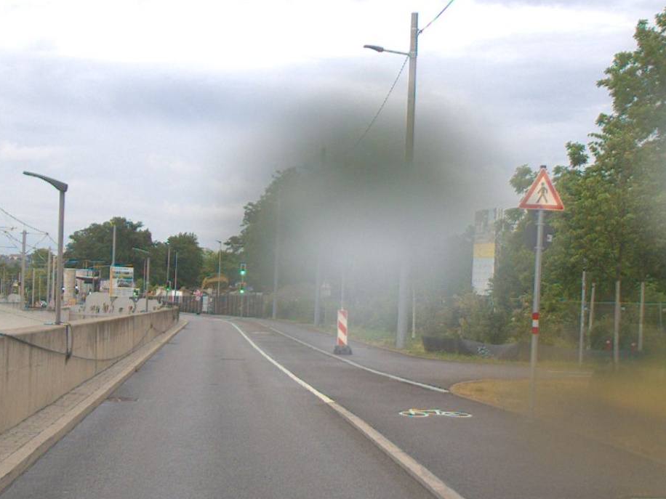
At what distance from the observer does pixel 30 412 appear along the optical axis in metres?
13.4

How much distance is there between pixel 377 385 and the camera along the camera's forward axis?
72.6 feet

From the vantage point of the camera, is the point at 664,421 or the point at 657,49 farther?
the point at 657,49

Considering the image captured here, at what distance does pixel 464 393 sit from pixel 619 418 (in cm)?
453

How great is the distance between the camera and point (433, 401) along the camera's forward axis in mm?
18333

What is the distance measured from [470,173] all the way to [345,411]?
12.0ft

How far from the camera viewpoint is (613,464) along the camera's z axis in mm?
11101

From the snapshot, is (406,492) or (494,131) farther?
(494,131)

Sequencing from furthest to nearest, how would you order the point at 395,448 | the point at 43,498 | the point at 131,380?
1. the point at 131,380
2. the point at 395,448
3. the point at 43,498

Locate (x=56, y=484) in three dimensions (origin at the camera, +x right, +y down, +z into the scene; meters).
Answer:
(-2.29, 1.86, 9.53)

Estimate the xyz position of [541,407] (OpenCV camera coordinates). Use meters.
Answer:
(3.00, 2.18, 17.11)

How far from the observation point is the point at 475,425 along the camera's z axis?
1458 centimetres

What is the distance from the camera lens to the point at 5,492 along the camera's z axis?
909cm

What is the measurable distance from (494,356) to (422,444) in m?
20.5

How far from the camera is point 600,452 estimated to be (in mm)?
12109

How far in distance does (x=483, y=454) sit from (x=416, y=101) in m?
30.1

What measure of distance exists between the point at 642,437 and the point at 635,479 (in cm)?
326

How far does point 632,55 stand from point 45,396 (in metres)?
52.4

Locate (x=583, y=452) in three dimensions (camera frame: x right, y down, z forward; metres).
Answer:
(2.54, 1.98, 12.11)

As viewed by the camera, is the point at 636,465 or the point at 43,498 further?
the point at 636,465

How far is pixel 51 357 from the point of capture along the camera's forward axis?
15145mm

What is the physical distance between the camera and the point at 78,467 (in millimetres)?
10545

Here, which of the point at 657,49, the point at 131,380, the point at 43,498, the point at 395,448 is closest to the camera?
the point at 43,498
